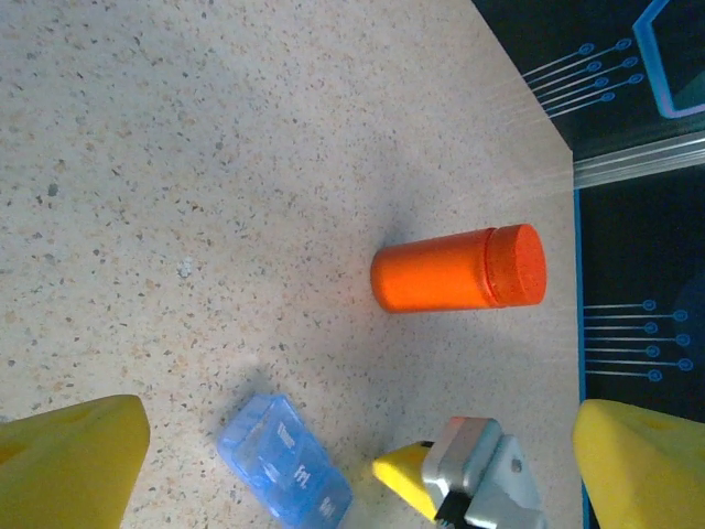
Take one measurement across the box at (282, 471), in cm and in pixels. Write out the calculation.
Actual span: about 4.2 cm
Endpoints: (254, 493), (319, 443)
Span in pixels = sqrt((319 - 254)^2 + (493 - 443)^2) = 82 px
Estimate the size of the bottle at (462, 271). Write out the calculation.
Actual span: about 11.7 cm
Endpoints: (371, 282), (545, 262)
Span in pixels = sqrt((545 - 371)^2 + (282 - 262)^2) = 175 px
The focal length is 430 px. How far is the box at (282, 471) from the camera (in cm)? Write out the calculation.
Depth = focal length * actual span / span in pixels = 430 * 4.2 / 82 = 22.0 cm
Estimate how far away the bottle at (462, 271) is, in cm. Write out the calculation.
Depth = focal length * actual span / span in pixels = 430 * 11.7 / 175 = 28.7 cm
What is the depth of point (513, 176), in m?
0.55
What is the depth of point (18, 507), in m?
0.06
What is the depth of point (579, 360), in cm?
71.4
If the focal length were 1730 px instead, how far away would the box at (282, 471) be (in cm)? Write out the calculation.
Depth = focal length * actual span / span in pixels = 1730 * 4.2 / 82 = 88.6 cm
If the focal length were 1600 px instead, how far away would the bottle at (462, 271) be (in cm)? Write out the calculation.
Depth = focal length * actual span / span in pixels = 1600 * 11.7 / 175 = 107.0 cm
